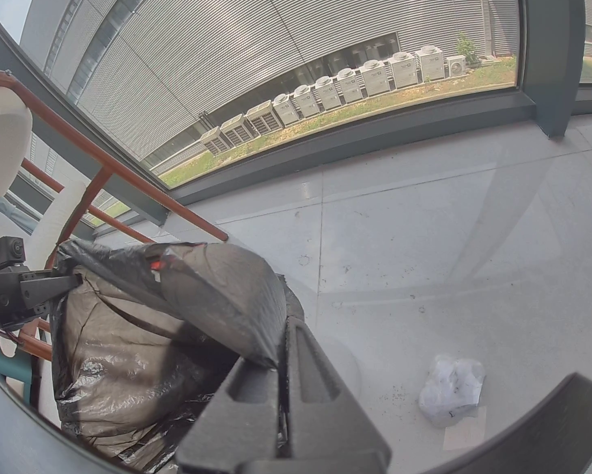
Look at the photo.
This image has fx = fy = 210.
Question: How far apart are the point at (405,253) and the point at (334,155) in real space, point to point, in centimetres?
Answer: 32.3cm

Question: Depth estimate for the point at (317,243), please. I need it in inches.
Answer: 19.2in

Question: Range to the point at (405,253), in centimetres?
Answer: 38.7cm

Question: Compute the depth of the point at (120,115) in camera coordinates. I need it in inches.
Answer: 21.1in

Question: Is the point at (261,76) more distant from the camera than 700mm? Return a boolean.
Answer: false

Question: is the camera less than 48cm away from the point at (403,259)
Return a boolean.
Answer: true

